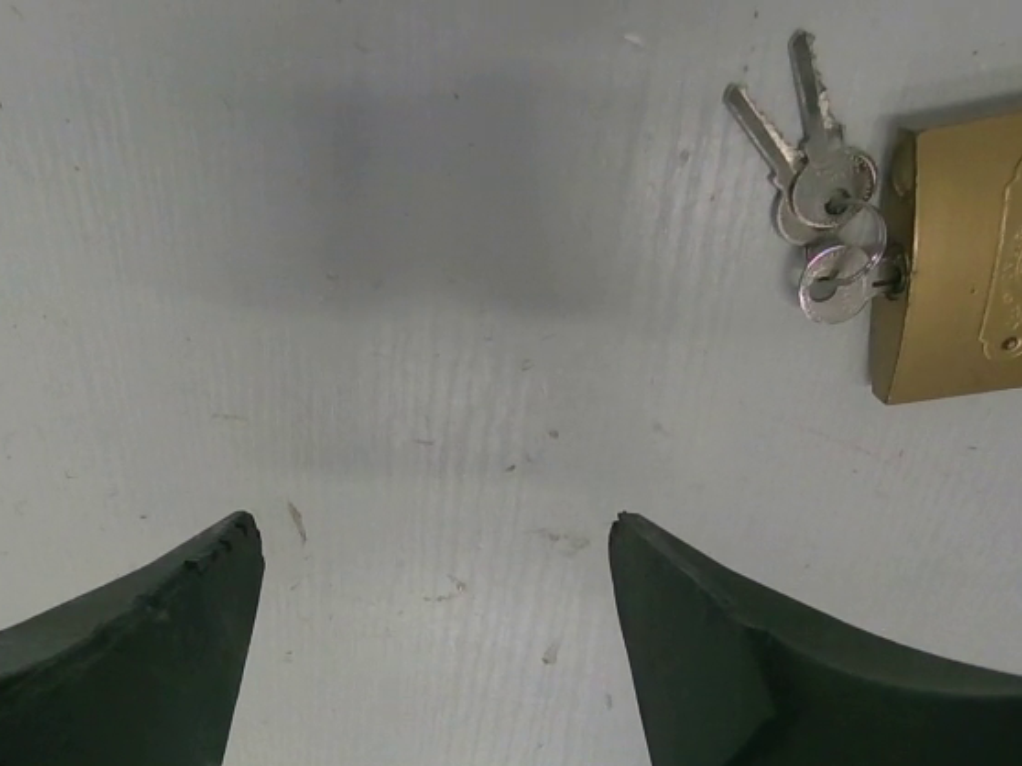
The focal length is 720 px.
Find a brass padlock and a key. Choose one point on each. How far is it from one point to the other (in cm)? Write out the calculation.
Brass padlock: at (947, 338), depth: about 17.0 cm
Key: at (834, 182), depth: about 16.8 cm
Gap across the image: about 4.6 cm
Depth gap = 17.0 - 16.8 = 0.2 cm
Straight-line distance = sqrt(gap across the image^2 + depth gap^2) = sqrt(4.6^2 + 0.2^2) = 4.6 cm
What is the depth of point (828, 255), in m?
0.171
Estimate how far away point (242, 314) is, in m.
0.198
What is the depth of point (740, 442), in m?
0.204
